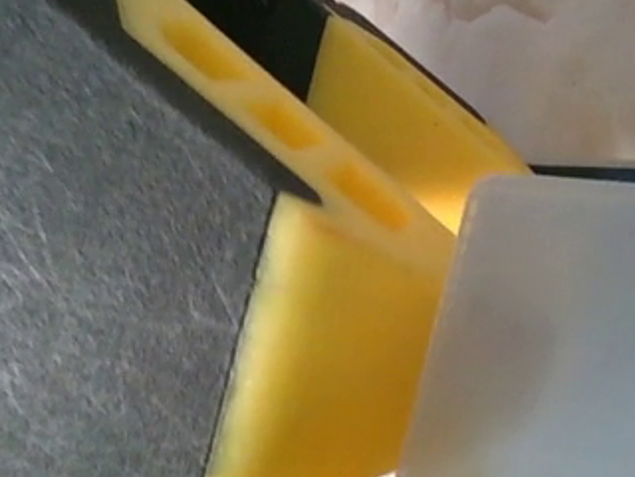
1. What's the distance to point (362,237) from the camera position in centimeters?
7.6
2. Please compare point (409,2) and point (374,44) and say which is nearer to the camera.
point (374,44)
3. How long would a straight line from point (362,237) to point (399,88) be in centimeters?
7.4
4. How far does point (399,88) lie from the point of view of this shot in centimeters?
14.4
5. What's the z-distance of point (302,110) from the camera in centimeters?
9.0
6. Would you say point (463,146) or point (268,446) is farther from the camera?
point (463,146)
